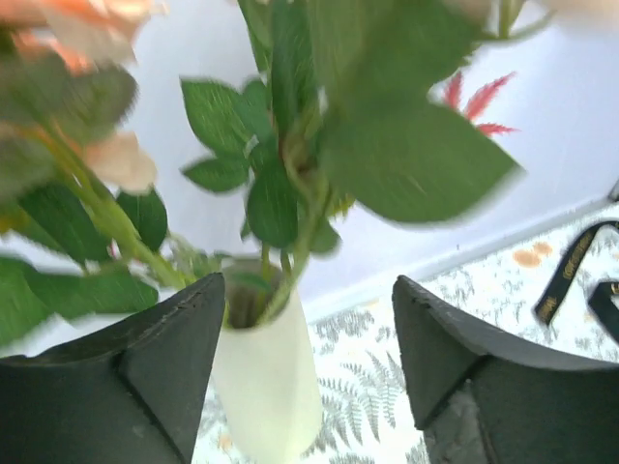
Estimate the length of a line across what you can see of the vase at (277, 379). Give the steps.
Physical size: about 8.4 cm
Edges: (216, 392), (315, 372)
Apparent size = sqrt((315 - 216)^2 + (392 - 372)^2) = 101 px
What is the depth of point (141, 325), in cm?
9.2
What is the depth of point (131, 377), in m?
0.075
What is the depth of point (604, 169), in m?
0.622
